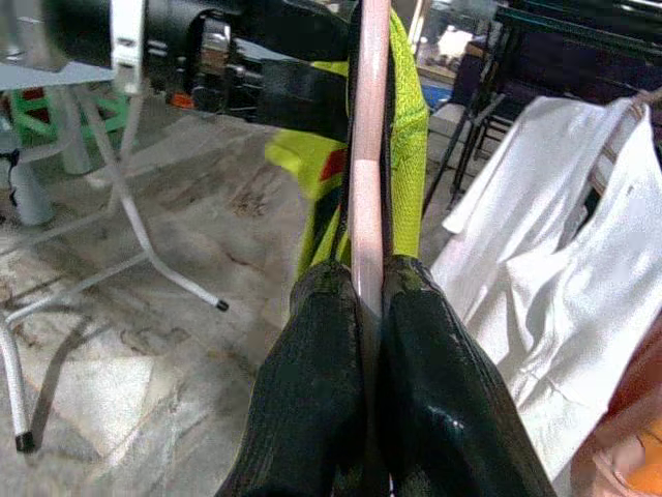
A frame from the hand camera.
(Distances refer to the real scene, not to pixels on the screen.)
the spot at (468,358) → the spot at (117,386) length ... 41 inches.
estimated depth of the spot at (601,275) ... 21 inches.
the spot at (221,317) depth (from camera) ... 43 inches.
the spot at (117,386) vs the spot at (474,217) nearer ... The spot at (474,217).
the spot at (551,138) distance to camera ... 25 inches.
